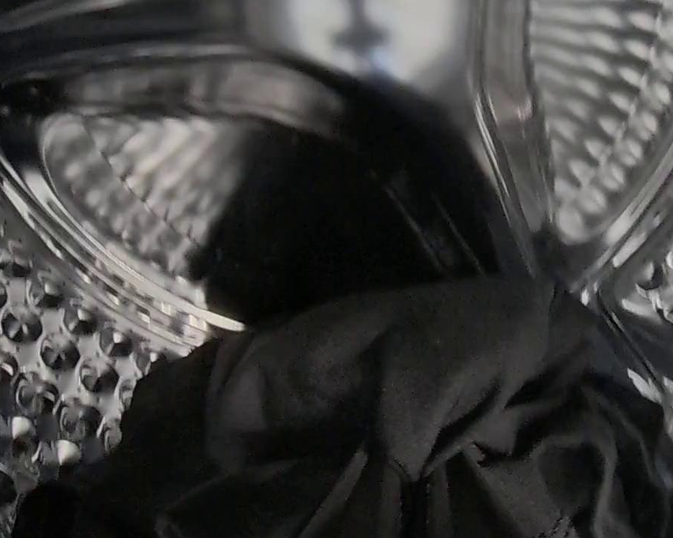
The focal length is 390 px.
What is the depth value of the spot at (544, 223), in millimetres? 234
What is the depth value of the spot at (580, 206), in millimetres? 234
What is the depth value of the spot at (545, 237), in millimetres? 241
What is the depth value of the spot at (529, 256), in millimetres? 240
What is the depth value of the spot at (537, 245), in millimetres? 241
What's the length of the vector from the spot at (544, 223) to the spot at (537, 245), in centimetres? 1.6
